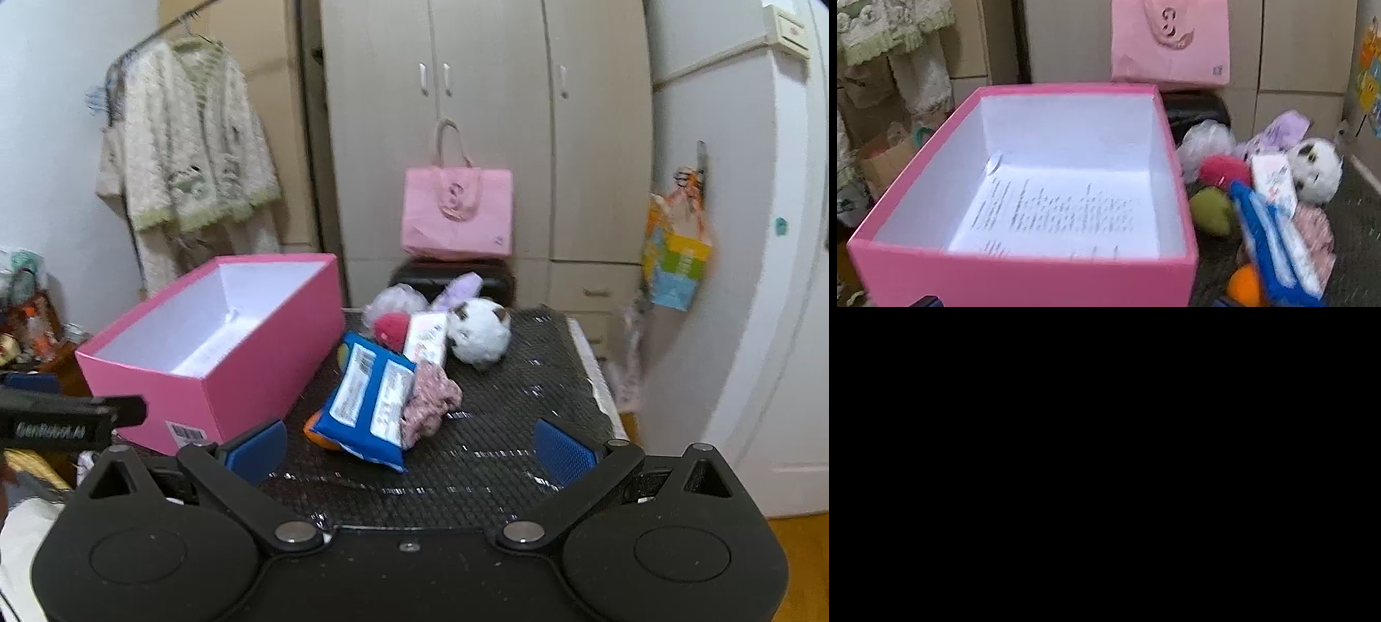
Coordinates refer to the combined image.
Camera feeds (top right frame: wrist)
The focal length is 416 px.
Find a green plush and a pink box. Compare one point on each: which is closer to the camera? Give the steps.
Green plush: pixel (1213, 210), depth ~ 38.1 cm
Pink box: pixel (1024, 305), depth ~ 23.2 cm
Compare the depths: 23.2 < 38.1
Closer to the camera: pink box
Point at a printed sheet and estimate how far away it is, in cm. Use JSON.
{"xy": [1058, 216], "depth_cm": 43.0}
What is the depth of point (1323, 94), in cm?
116.2
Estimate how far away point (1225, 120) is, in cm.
102.0
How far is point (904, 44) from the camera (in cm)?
102.6
